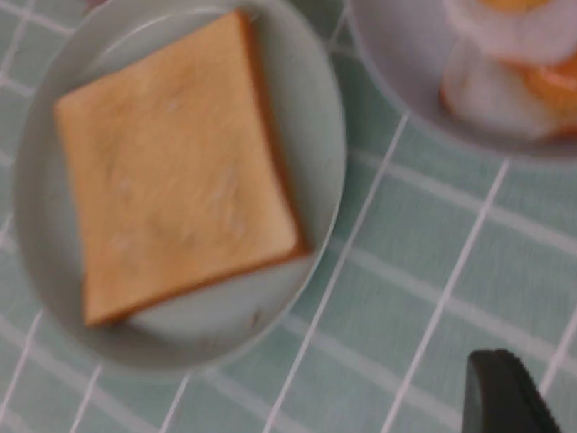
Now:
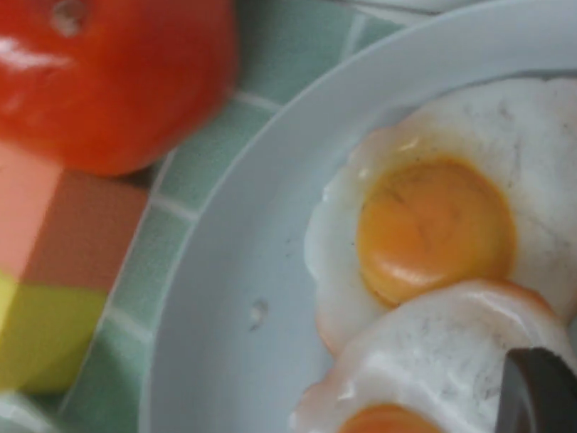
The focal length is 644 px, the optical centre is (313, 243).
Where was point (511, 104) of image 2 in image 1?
out of view
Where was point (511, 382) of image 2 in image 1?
on the gripper
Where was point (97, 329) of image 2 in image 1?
out of view
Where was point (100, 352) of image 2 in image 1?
out of view
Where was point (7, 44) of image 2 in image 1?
out of view
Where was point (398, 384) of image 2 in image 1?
out of view
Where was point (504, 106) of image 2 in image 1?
out of view
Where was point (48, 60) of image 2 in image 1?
out of view
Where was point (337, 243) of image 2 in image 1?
out of view
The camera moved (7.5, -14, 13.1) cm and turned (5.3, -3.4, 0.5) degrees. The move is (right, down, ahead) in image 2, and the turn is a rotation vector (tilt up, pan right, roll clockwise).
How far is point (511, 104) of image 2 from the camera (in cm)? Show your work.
In image 1: out of view, so can't triangulate
Depth by eye ≈ 14.9 cm
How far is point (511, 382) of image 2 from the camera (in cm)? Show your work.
In image 1: it moves with the camera, so can't triangulate
Depth by eye ≈ 10.6 cm
